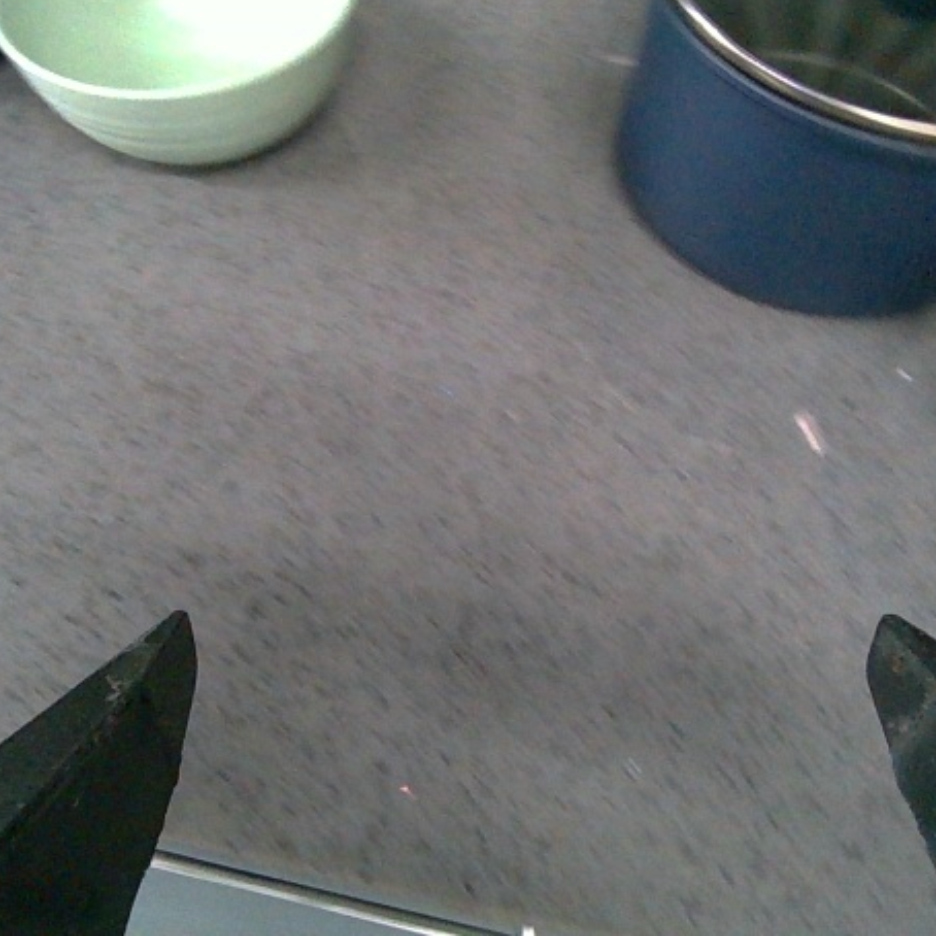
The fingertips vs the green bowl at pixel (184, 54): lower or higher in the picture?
lower
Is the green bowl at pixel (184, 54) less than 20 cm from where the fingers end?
no
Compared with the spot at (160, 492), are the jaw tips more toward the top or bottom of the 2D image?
bottom
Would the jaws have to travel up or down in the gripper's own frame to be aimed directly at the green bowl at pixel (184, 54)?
up
